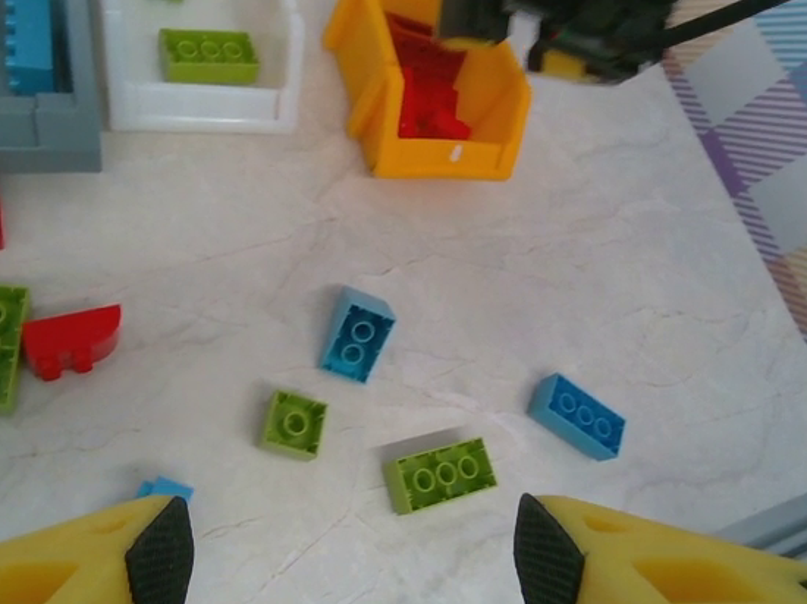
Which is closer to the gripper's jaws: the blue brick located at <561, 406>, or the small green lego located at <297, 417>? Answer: small green lego
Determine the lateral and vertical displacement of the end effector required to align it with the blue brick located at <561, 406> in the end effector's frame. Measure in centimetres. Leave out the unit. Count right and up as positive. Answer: +14.5, -16.1
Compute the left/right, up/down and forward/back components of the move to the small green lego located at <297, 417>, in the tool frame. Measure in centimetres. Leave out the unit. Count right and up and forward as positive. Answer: -3.0, -12.6, +20.0
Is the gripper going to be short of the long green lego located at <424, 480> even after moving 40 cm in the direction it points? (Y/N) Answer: N.
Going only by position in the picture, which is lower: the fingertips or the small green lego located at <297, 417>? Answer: The fingertips.
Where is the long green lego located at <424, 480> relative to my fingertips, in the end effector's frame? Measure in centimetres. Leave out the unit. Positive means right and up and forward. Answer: +4.5, -17.1, +19.7
